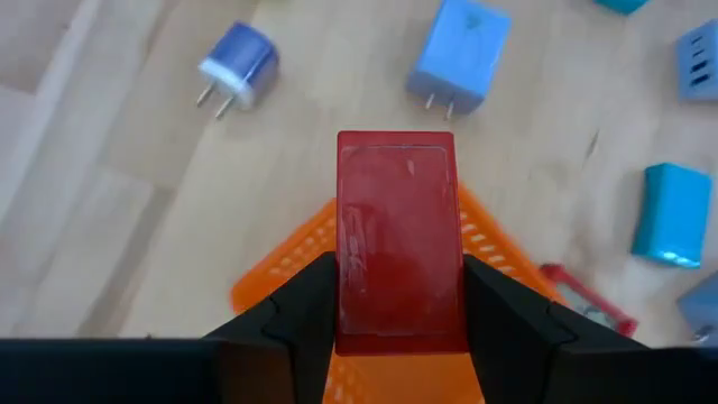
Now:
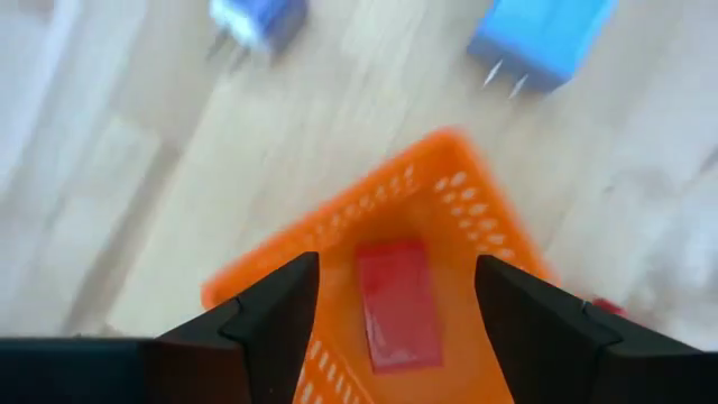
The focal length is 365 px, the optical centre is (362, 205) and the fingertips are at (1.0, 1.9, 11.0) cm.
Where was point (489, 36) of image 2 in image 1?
[423, 71]
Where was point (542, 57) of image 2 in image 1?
[463, 83]
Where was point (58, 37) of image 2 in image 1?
[48, 102]
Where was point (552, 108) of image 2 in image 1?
[477, 122]
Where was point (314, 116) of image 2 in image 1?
[291, 152]
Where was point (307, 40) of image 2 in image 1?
[279, 91]
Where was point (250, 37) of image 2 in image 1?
[235, 89]
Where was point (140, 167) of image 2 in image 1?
[134, 212]
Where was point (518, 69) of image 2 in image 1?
[448, 94]
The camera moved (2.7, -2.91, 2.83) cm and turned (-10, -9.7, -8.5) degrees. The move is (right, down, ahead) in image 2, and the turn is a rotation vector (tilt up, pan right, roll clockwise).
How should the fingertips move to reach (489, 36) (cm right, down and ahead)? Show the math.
In image 1: (423, 71)
Lens distortion: small
With the camera's turn undone = (423, 71) rotated by (10, 9.7, 8.5) degrees = (525, 1)
Disparity in x = 525 - 489 = 36 px
Pixels from centre = 525 - 362 = 163 px
Depth = (focal length · move right - pixels from centre · move ahead) / disparity = (365 · 2.7 - 163 · 2.83) / 36 = (985.5 - 461.29) / 36 = 524.21 / 36 = 14.6 cm
Right of the camera = (x - centre x) · depth / focal length = (489 - 362) · 14.6 / 365 = 5.1 cm
Down from the camera = (y - centre y) · depth / focal length = (36 - 205) · 14.6 / 365 = -6.8 cm
Offset = (right, down, depth) - fingertips = (5.1, -6.8, 14.6) - (1.0, 1.9, 11.0) = (4.1, -8.7, 3.6) cm
Would closing now pinch that exact spot? no
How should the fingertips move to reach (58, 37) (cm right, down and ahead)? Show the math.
In image 1: (48, 102)
Lens distortion: small
With the camera's turn undone = (48, 102) rotated by (10, 9.7, 8.5) degrees = (146, 6)
Disparity in x = 146 - 58 = 88 px
Pixels from centre = 146 - 362 = -216 px
Depth = (focal length · move right - pixels from centre · move ahead) / disparity = (365 · 2.7 - (-216) · 2.83) / 88 = (985.5 - (-611.28)) / 88 = 1596.78 / 88 = 18.1 cm
Right of the camera ≈ -15.3 cm
Down from the camera ≈ -8.5 cm
Offset = (right, down, depth) - fingertips = (-15.3, -8.5, 18.1) - (1.0, 1.9, 11.0) = (-16.3, -10.4, 7.1) cm
Would closing now pinch that exact spot? no
